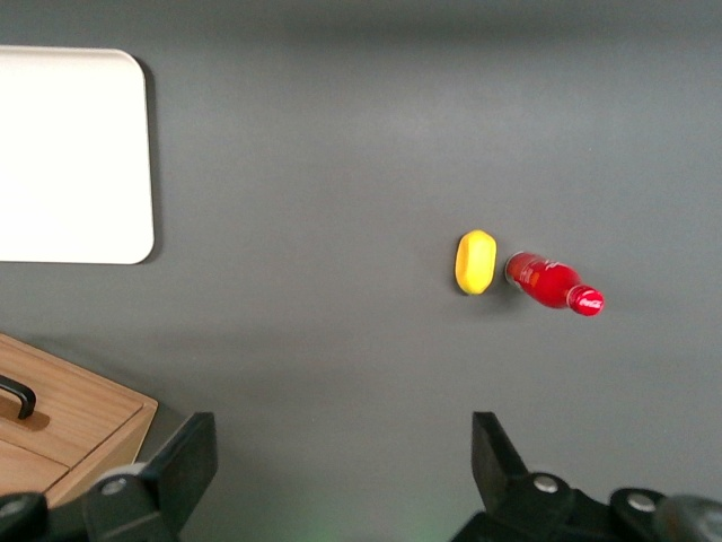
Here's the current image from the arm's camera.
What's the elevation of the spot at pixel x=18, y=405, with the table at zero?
111 mm
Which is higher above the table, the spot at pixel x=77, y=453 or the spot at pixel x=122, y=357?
the spot at pixel x=77, y=453
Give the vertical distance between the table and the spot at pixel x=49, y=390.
72 mm
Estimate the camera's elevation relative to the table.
580 mm
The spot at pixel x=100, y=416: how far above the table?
78 mm
